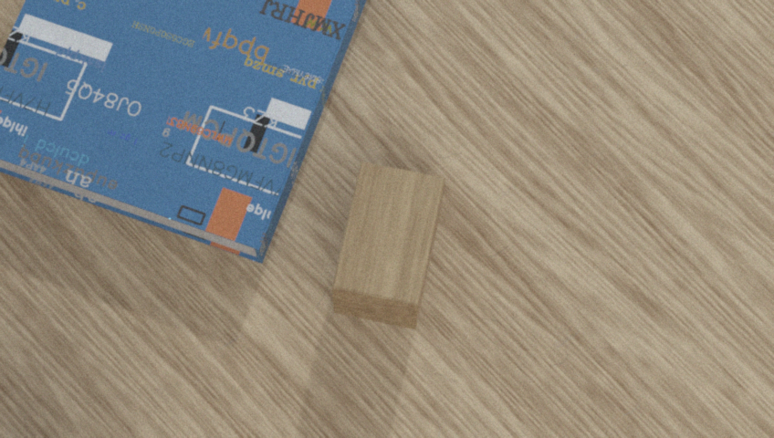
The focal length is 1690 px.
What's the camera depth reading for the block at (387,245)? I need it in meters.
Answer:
0.749
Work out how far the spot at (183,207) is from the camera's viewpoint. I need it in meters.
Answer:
0.777
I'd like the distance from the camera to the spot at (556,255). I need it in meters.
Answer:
0.796
